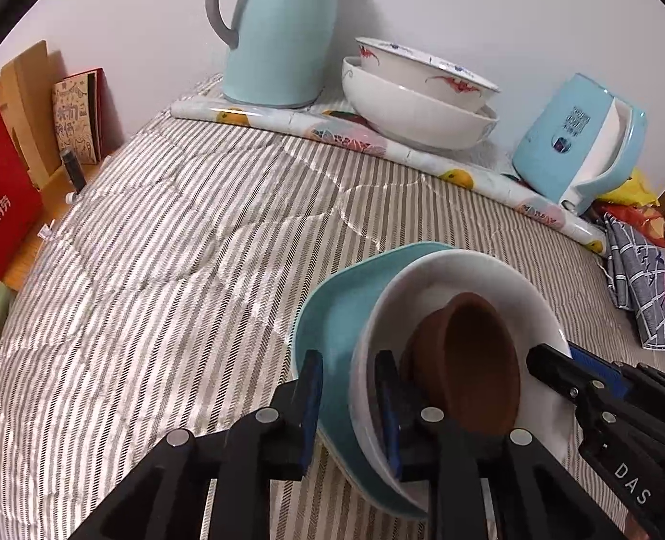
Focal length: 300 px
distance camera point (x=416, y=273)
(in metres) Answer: 0.119 m
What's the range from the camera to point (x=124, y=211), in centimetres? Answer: 20.1 cm
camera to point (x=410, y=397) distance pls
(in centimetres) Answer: 8.3 cm
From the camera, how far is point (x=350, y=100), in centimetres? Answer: 28.2 cm
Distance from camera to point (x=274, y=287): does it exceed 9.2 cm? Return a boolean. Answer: true
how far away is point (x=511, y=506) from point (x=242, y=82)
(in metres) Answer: 0.398 m
